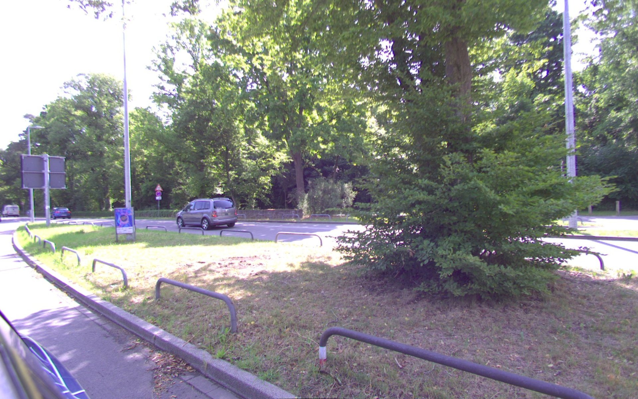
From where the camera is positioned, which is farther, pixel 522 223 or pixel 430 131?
pixel 430 131

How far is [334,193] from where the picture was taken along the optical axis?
2763cm

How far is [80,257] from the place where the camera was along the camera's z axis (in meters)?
8.64

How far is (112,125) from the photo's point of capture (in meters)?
50.4

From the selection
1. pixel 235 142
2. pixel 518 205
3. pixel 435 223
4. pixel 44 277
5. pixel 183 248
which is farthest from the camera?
pixel 235 142

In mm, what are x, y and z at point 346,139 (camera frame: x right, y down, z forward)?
(2497, -4479, 25915)

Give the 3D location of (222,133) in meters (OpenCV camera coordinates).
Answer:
(-7.97, -5.47, 28.71)

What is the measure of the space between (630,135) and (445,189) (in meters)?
34.6

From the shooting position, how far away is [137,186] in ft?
145

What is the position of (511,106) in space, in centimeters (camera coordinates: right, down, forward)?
(247, -112, 414)

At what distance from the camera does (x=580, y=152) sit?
4018 mm

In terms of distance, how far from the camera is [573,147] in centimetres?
406

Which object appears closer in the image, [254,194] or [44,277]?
[44,277]

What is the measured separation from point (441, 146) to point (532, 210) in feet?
4.99

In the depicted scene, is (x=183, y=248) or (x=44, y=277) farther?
(x=183, y=248)

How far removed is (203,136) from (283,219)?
11467mm

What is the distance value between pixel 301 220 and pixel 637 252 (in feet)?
61.6

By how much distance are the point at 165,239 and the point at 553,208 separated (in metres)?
11.8

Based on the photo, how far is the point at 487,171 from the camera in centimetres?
384

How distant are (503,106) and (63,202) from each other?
3103 inches

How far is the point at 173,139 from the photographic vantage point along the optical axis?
34020 millimetres

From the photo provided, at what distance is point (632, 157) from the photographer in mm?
23753

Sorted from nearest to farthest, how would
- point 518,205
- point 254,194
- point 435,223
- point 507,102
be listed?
point 518,205
point 435,223
point 507,102
point 254,194
